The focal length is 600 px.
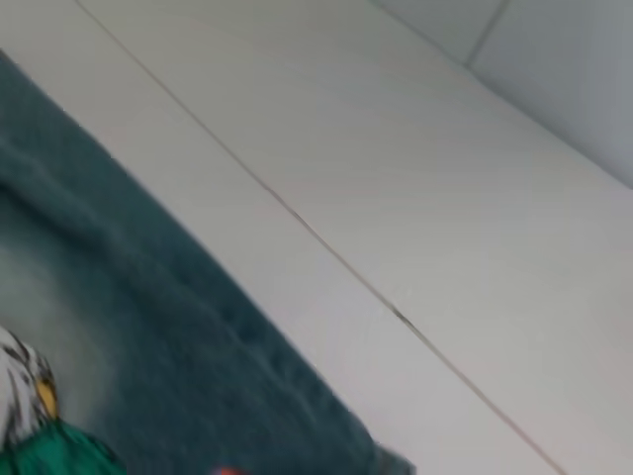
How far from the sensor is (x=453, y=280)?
0.429 meters

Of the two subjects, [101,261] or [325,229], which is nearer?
[101,261]

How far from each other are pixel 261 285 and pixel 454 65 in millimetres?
686

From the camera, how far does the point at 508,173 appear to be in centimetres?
65.3

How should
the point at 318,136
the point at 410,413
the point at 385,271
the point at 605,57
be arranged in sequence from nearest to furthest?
the point at 410,413
the point at 385,271
the point at 318,136
the point at 605,57

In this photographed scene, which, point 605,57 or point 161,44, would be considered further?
point 605,57

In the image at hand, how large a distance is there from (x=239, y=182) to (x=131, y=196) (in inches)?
3.25

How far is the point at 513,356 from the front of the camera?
1.267 feet

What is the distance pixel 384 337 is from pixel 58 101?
262 mm

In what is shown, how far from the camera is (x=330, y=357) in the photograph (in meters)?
0.316

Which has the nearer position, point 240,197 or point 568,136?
point 240,197

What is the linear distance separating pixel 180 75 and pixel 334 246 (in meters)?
0.219

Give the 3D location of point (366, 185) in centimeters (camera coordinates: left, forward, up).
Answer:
(-3.5, 48.9, 4.4)

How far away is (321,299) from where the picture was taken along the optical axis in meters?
0.350

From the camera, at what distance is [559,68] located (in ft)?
2.676

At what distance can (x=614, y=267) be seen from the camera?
570 millimetres

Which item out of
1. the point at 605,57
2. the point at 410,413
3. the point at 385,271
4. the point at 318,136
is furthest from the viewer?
the point at 605,57

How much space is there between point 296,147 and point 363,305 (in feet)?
0.582

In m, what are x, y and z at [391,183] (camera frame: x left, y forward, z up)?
(-0.058, 0.512, 0.047)

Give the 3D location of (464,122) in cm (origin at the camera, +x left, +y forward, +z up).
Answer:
(-17.2, 73.1, 14.2)

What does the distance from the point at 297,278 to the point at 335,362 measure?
0.063m

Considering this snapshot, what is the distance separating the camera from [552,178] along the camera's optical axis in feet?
2.304

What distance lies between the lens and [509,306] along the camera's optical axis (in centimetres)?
43.4
